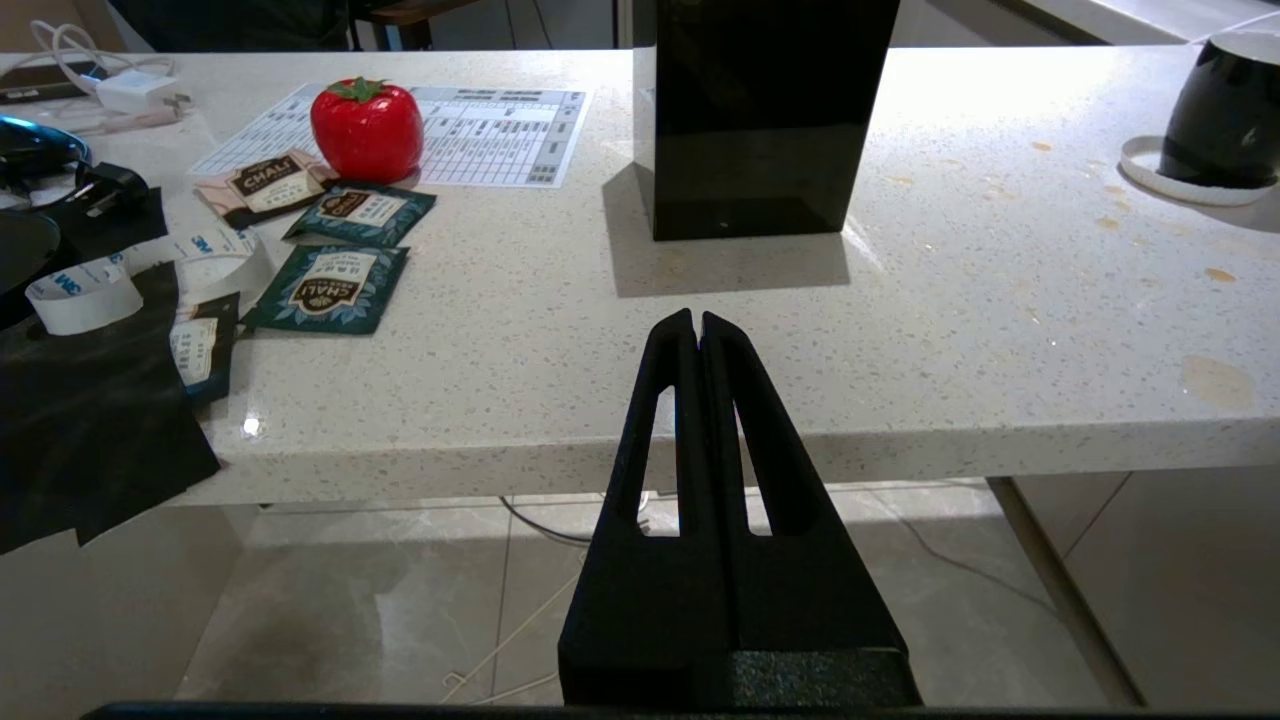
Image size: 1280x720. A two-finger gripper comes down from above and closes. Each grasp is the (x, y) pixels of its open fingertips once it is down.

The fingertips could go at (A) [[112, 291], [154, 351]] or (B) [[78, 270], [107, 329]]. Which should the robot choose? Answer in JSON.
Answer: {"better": "B", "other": "finger_hits_object"}

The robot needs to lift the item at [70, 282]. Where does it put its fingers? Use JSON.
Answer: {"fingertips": [[12, 305], [161, 274]]}

